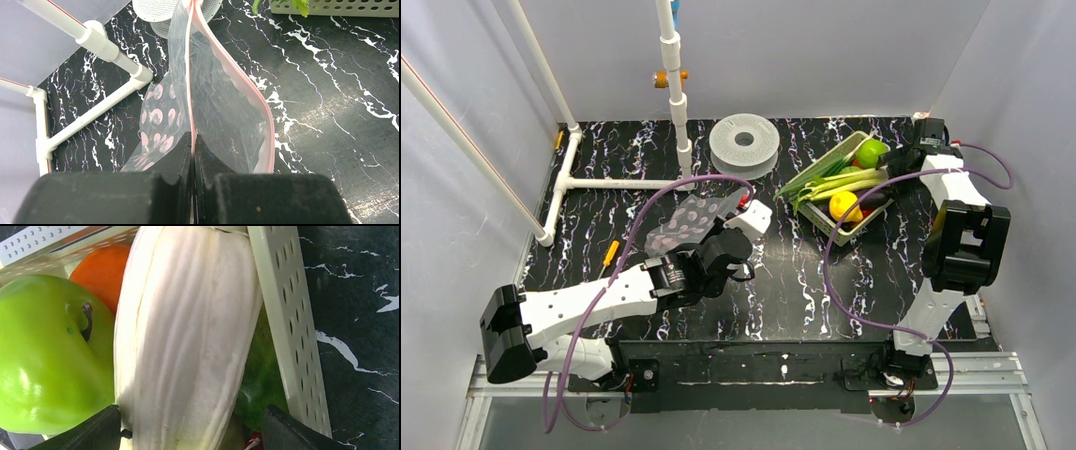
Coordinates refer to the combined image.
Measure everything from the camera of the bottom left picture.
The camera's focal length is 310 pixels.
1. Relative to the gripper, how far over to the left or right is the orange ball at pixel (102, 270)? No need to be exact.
Left by 5 cm.
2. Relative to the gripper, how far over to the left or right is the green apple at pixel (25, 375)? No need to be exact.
Left by 7 cm.
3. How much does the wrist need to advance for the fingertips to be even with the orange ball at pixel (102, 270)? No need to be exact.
Approximately 7 cm.
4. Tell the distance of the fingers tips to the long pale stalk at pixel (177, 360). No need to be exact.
Approximately 4 cm.
